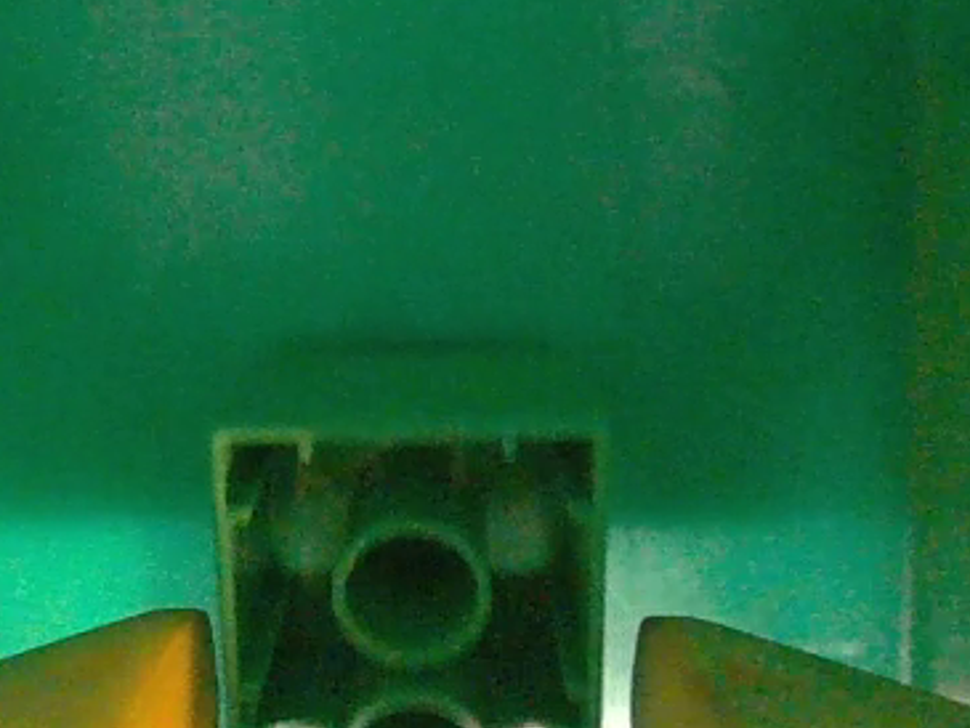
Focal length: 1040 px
Query: hand lined up w/ the green lego located at (x=407, y=572) to within 1 inch?
[a] Yes
[b] No
Result: a
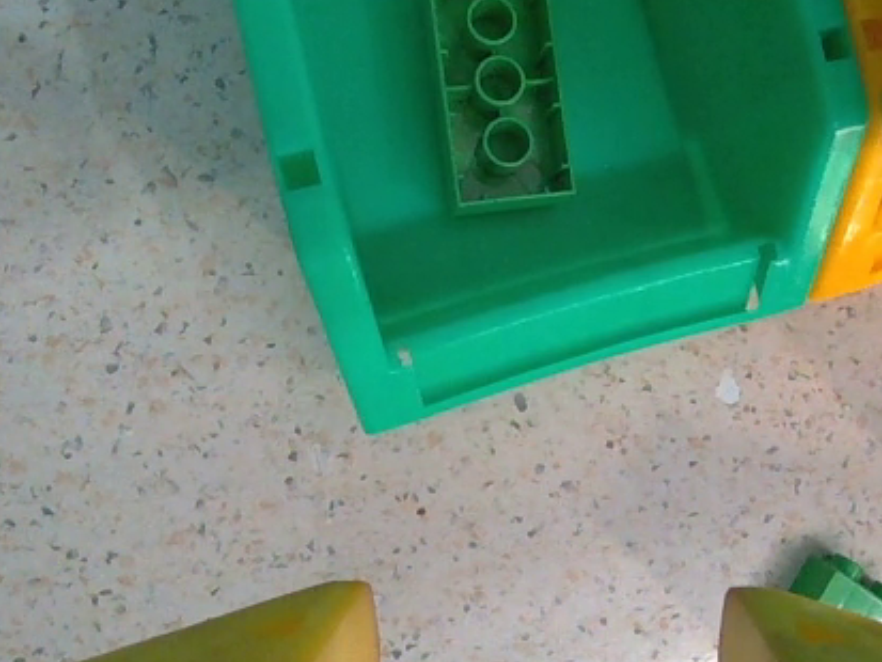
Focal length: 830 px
Query: hand lined up w/ the long green lego located at (x=500, y=84) to within 0.8 inches?
[a] Yes
[b] No
Result: b
